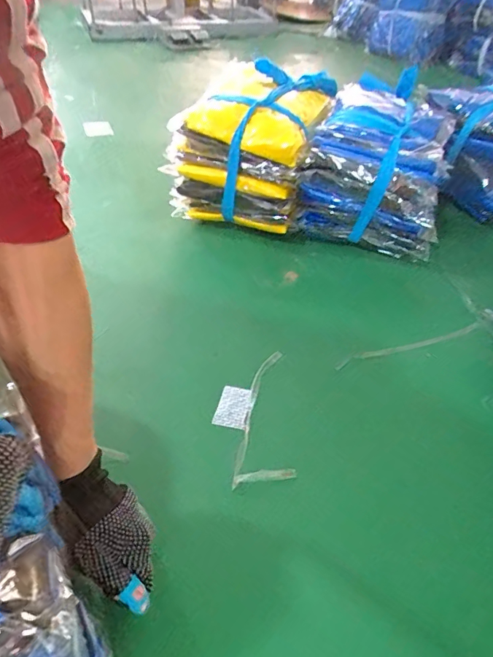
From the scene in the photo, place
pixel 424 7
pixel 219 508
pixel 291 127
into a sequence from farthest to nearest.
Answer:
1. pixel 424 7
2. pixel 291 127
3. pixel 219 508

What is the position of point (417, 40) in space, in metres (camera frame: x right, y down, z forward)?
(0.597, -1.006, 1.564)

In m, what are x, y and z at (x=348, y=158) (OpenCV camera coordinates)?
(0.169, -0.282, 0.744)

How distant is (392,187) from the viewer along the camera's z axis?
73.6cm

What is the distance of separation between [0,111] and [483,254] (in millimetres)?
879

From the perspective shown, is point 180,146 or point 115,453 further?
point 180,146

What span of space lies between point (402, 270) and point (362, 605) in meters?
0.566

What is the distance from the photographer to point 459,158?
0.884 metres

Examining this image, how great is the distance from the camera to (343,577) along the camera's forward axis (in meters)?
0.431

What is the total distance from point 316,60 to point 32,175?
1877 mm

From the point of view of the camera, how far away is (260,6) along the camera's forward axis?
213.5 cm

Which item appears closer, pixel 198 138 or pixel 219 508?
pixel 219 508

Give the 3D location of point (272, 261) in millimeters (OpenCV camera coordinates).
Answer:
(47, -121, 804)

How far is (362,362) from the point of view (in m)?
0.667

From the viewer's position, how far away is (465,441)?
1.905 feet

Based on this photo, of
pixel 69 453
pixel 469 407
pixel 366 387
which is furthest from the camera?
pixel 366 387

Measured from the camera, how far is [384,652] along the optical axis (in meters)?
0.397

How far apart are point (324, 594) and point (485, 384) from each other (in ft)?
1.194

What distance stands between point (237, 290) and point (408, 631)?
1.762 feet

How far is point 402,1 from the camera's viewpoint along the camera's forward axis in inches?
61.54

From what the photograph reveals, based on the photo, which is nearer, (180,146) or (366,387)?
(366,387)

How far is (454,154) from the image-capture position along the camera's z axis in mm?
877

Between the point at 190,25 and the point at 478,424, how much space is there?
1.894 meters
